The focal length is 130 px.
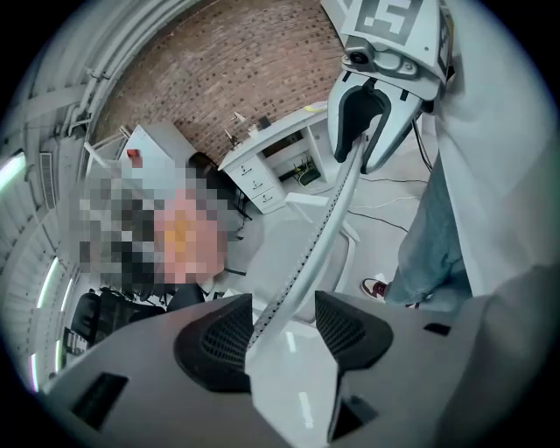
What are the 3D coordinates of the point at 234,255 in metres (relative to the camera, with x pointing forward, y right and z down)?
(1.452, -0.563, 0.344)

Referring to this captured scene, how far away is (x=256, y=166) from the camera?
3.791 feet

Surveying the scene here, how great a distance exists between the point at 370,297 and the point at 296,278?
33.59 inches

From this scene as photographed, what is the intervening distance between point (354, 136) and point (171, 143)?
1539 millimetres

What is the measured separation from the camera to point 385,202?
0.936 m

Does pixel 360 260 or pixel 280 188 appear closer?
pixel 360 260

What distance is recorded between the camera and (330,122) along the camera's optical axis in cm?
13.2

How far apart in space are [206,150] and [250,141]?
66.3cm

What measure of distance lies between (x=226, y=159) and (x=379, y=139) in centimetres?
140.0

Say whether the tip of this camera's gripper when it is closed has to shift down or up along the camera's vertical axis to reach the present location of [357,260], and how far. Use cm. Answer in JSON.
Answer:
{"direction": "down", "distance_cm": 19.1}

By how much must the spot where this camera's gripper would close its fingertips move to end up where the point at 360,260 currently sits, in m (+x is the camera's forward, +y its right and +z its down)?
(0.714, 0.525, 0.189)

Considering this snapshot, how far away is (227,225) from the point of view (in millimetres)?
1542

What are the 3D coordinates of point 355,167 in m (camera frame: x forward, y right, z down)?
(0.119, 0.074, -0.059)

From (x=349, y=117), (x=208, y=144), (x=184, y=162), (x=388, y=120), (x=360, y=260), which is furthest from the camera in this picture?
(x=208, y=144)

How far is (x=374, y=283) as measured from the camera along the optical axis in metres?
0.667

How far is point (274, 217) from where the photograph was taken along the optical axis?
1509 millimetres

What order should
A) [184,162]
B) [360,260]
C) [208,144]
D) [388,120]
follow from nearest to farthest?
[388,120] < [360,260] < [184,162] < [208,144]

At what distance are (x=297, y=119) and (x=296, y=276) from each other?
1.246 m

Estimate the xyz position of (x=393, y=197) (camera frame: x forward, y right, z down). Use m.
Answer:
(0.919, 0.935, -0.238)

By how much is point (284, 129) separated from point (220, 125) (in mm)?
870

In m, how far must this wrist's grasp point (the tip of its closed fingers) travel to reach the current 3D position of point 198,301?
0.928

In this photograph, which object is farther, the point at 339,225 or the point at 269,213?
the point at 269,213

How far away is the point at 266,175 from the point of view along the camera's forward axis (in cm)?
123.8

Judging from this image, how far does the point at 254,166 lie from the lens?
3.765 ft

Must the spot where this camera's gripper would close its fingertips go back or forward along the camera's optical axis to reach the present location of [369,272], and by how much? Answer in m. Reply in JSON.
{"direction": "forward", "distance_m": 0.641}

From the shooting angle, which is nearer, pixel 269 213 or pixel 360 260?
pixel 360 260
